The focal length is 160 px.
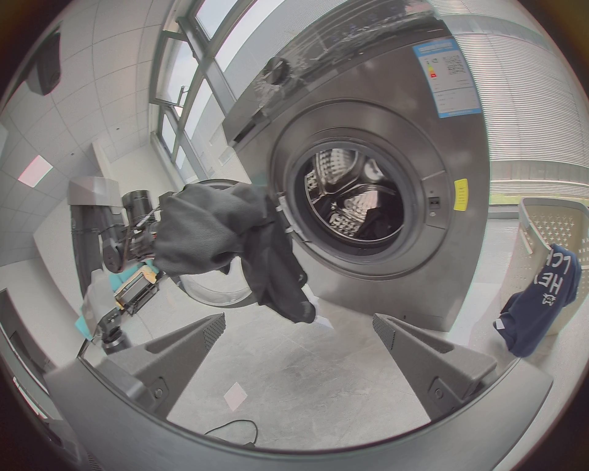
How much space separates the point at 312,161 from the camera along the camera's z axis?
38.4cm

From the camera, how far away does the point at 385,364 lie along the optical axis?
1.226 ft

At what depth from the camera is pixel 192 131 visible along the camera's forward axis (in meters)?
1.883

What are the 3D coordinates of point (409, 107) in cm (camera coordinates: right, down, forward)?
(16.2, -18.1, 15.6)

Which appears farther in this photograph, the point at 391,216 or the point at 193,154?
the point at 193,154

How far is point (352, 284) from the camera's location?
49.1cm

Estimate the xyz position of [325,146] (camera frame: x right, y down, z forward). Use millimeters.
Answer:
(60, -173, 284)

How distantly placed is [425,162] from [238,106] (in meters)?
0.437

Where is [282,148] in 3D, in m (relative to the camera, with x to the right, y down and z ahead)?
(-0.030, -0.209, 0.353)

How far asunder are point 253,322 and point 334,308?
44.4 centimetres

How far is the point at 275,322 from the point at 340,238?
0.534 m

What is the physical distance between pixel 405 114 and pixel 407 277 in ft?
1.126

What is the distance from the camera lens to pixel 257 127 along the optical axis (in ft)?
1.118

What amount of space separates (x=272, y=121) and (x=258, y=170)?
6.34 inches

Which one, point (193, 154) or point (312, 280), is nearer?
point (312, 280)

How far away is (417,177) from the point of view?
0.706ft

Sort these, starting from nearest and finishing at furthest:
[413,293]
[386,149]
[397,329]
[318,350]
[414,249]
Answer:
[397,329]
[386,149]
[414,249]
[413,293]
[318,350]

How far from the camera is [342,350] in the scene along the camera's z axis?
0.482m

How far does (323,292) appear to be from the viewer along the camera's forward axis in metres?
0.660

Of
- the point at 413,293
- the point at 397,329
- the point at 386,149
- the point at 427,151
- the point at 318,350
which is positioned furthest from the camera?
the point at 318,350

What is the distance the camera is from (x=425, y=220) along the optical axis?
0.244 m

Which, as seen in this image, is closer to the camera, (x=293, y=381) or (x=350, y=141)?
(x=350, y=141)

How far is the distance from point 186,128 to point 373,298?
314.1cm
